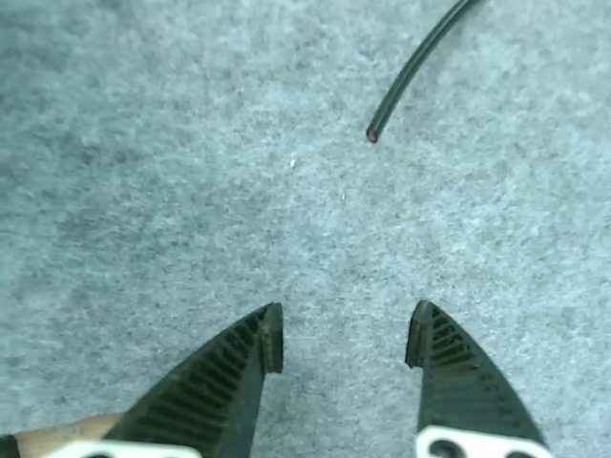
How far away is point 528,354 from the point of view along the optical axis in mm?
161

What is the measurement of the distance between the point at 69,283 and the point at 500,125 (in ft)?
0.47

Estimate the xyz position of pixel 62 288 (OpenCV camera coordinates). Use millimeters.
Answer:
(-75, 17, 128)

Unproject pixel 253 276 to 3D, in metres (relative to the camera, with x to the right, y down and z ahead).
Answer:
(-0.020, 0.015, 0.138)

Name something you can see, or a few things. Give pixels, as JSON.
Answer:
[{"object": "black cable", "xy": [374, 133]}]

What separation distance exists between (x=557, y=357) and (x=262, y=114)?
5.51 inches

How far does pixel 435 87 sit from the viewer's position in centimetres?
13.2

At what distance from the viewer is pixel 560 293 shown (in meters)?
0.16

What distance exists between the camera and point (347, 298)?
0.473 feet

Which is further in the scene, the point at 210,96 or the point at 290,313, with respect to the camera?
the point at 290,313

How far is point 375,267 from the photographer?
0.470 ft

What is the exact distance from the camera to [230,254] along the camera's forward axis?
5.30 inches

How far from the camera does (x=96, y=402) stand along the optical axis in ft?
0.45

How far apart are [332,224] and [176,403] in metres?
0.07

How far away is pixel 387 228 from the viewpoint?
0.14 meters

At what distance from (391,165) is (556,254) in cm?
6.9

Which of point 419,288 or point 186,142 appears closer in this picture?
point 186,142

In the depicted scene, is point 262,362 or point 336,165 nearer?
point 262,362
